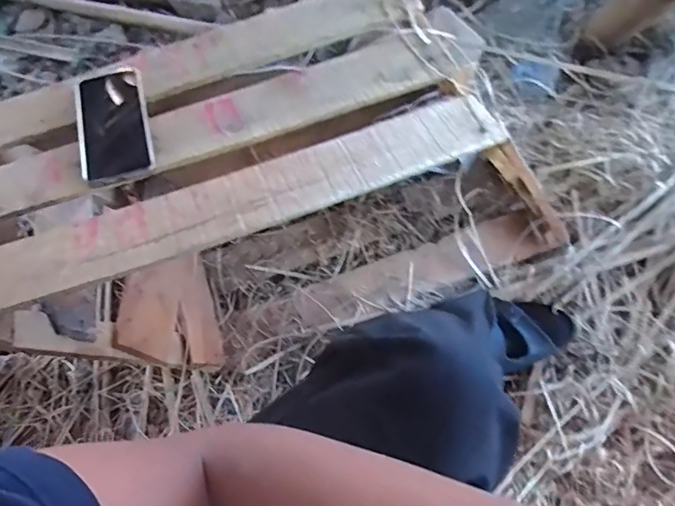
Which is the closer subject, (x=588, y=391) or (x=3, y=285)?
(x=3, y=285)

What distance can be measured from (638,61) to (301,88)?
0.874m

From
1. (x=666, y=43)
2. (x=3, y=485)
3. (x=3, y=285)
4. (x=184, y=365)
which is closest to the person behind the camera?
(x=3, y=485)

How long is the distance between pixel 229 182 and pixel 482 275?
0.457m

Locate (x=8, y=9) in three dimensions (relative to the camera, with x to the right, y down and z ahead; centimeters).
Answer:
(-78.1, -57.5, 113.2)

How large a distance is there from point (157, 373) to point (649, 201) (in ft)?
2.621

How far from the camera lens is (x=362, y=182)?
511mm

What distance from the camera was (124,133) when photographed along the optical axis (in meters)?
0.536

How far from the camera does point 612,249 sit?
814 mm

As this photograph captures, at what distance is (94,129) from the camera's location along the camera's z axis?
541mm

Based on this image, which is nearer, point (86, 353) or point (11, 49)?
point (86, 353)

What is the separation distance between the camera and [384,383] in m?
0.295

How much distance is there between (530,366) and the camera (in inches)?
28.49

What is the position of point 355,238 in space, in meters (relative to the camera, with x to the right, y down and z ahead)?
(0.025, -0.020, 0.800)

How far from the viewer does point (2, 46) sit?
1050mm

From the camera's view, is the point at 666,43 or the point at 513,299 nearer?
the point at 513,299

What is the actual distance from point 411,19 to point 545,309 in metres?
0.436

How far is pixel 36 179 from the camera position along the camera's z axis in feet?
1.711

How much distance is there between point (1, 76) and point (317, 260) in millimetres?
841

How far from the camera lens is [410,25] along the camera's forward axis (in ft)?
2.121

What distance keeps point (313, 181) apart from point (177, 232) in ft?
0.485

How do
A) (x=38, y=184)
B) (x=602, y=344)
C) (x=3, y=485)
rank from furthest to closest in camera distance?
(x=602, y=344) > (x=38, y=184) > (x=3, y=485)

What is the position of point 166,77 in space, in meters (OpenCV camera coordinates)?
(-0.209, -0.210, 0.592)
